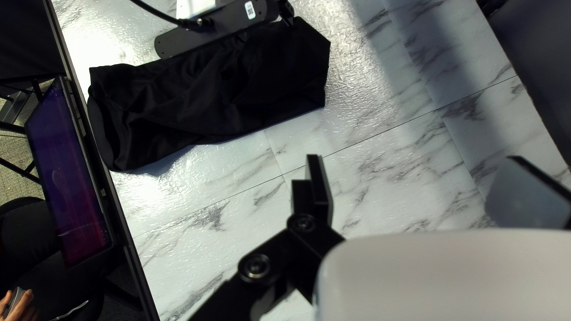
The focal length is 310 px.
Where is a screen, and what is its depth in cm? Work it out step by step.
Pixel: (65, 178)
Edges: (43, 98), (90, 257)
Size in the image = √((90 - 43)² + (257 - 98)²) = 166 px
Physical size ≈ 34.0 cm
Distance = focal length × physical size / size in the image = 310 × 34.0 / 166 = 63.5 cm
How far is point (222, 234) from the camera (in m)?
0.57
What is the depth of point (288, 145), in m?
0.58
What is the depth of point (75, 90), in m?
0.63
